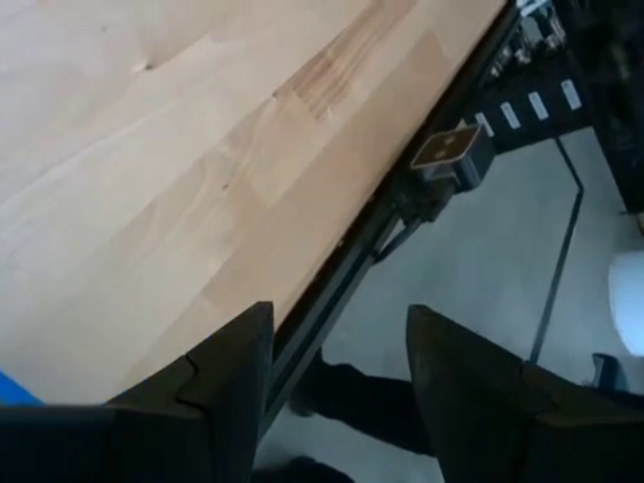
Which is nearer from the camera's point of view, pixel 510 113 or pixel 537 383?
pixel 537 383

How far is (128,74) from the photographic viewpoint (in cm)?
20.8

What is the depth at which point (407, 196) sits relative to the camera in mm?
314

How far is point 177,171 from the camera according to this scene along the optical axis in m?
0.22

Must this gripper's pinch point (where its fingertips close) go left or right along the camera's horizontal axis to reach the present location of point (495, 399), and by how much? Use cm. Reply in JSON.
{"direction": "right", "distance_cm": 2.2}

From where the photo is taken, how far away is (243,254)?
0.24 meters

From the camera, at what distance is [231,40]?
251 mm

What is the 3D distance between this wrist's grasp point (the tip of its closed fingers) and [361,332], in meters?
1.34

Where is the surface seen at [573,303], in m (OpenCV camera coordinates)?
(1.435, 0.358, 2.547)

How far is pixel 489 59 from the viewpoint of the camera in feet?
1.48

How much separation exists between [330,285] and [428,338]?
7.28 inches

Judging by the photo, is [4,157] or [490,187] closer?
[4,157]

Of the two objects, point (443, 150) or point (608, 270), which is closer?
point (443, 150)

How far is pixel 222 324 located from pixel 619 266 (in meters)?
3.30

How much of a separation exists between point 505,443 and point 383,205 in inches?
10.08

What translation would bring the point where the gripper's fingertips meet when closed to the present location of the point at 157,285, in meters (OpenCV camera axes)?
(-0.083, 0.001, 0.095)

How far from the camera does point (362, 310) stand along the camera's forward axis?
1.43 m

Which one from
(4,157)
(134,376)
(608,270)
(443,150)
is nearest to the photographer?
(4,157)

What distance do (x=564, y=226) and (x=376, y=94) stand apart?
265.0cm

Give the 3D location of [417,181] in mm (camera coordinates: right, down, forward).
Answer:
(68, -43, 316)

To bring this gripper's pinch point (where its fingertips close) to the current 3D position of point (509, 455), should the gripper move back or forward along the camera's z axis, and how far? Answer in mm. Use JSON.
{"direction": "back", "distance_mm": 46}

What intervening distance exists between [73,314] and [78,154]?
71mm

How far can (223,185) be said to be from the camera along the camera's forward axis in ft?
0.77

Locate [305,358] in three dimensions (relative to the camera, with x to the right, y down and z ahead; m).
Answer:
(-0.010, 0.069, 0.255)

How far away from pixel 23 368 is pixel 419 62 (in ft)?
1.16

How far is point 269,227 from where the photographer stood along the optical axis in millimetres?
252

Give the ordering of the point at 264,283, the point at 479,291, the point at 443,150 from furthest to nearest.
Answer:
1. the point at 479,291
2. the point at 443,150
3. the point at 264,283
